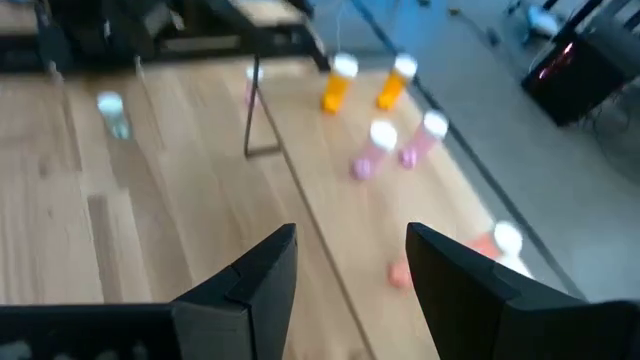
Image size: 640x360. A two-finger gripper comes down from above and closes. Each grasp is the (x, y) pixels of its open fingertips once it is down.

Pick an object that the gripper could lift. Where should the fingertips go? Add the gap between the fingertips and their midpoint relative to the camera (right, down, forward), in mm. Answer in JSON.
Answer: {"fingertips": [[350, 139], [392, 166]], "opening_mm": 48, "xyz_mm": [44, -26, 314]}

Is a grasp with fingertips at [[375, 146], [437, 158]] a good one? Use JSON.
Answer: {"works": false, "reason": "slips"}

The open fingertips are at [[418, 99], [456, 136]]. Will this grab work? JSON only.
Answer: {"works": false, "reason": "misses"}

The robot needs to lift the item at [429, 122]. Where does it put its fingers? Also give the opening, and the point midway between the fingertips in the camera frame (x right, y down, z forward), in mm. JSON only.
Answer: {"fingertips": [[395, 120], [449, 162]], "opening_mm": 72, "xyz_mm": [102, -41, 341]}

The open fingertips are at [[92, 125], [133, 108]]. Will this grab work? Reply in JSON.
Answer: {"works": true}

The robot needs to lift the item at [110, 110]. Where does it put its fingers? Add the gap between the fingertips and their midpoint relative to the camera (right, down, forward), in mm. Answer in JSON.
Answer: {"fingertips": [[95, 122], [135, 114]], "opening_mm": 47, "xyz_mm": [-278, -80, 423]}

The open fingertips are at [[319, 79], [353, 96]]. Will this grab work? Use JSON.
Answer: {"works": true}

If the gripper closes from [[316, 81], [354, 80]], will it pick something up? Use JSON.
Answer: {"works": true}

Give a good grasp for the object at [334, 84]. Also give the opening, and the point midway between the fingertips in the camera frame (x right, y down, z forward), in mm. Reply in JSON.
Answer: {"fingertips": [[329, 66], [343, 105]], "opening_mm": 59, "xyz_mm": [11, -102, 350]}

